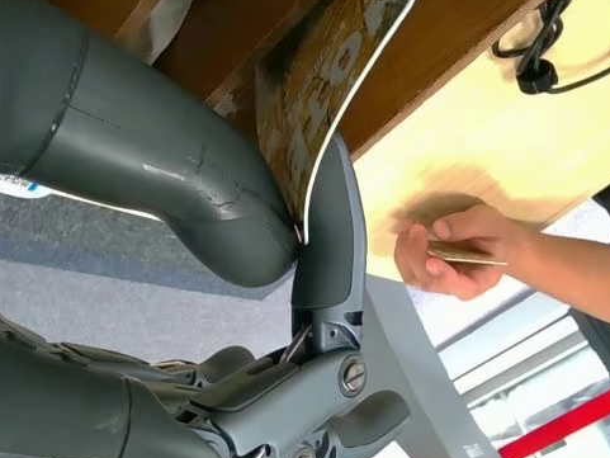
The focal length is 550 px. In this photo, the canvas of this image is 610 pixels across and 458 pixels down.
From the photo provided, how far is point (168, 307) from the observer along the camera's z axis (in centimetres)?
214.8

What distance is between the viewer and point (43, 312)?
1.995 meters

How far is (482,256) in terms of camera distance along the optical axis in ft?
1.465

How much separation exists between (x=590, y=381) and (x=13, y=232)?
292.8 cm

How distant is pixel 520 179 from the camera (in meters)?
0.439

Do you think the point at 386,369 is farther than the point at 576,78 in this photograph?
Yes

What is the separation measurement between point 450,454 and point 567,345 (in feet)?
8.032

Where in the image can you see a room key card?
[340,65]

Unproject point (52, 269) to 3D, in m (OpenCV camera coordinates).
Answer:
(-0.818, 0.131, 1.780)

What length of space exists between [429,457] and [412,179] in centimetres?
82.1

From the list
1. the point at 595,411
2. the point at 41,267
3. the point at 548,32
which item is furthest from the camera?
the point at 41,267

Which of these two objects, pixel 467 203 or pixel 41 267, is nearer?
pixel 467 203

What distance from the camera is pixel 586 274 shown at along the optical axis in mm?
500

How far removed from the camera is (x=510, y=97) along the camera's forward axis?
13.51 inches

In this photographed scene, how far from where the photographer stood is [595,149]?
43.0 cm

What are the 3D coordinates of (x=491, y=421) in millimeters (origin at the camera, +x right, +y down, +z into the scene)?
(1109, 1145, 3241)

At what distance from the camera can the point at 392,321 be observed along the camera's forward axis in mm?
1279

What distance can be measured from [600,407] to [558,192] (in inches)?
34.56
